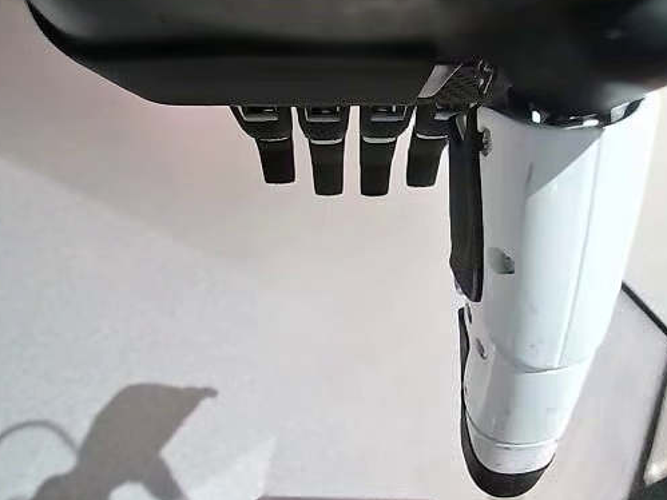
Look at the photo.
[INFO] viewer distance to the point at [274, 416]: 27.0 inches
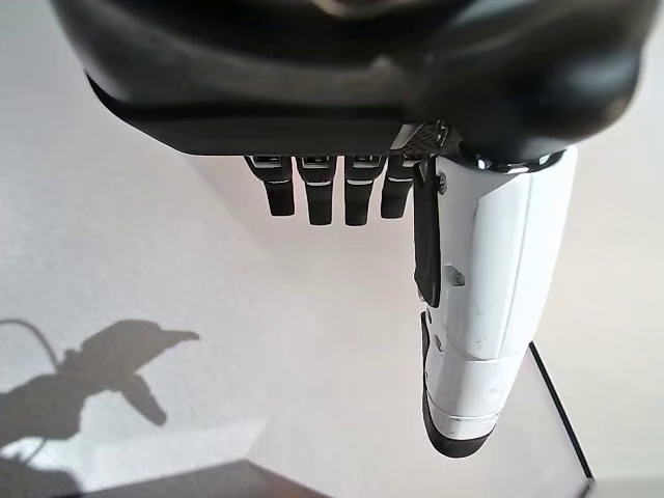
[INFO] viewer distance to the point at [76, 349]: 18.8 inches
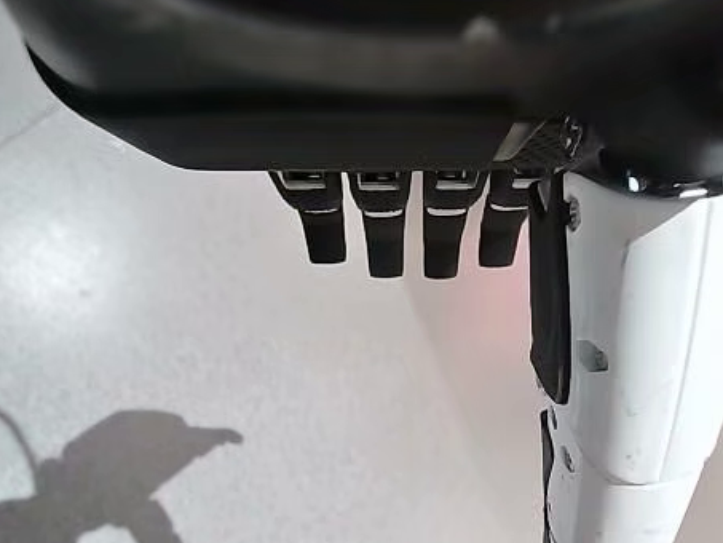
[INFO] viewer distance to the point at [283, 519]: 20.5 inches
